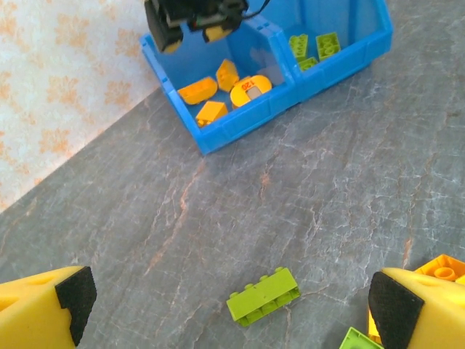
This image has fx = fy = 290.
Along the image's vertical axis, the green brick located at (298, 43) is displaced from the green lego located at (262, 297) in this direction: up.
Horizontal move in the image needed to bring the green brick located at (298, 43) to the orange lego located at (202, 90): left.
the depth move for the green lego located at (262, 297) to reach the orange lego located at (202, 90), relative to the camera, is farther
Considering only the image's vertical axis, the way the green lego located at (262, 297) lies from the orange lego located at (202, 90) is down.
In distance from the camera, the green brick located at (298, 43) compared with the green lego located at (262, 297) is farther.
